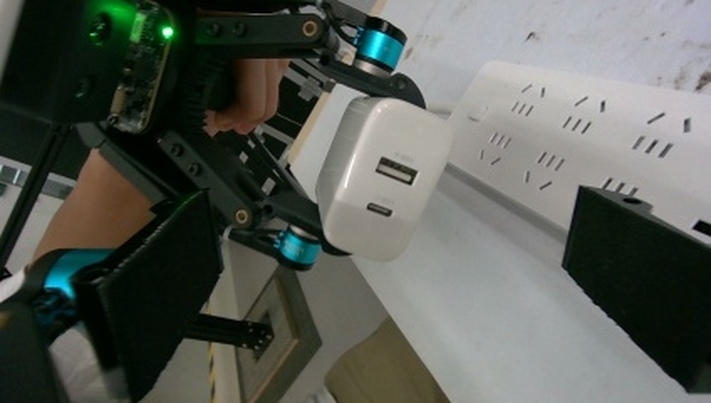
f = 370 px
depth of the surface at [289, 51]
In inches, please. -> 5.3in or so.
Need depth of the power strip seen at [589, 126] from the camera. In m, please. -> That's 0.207m.
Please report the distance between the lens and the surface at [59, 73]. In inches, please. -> Approximately 4.3in.
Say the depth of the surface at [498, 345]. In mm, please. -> The camera is 228mm from the surface at [498, 345].
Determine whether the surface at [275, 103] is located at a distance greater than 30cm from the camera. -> No
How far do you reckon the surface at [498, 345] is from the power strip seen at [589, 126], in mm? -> Roughly 141mm.
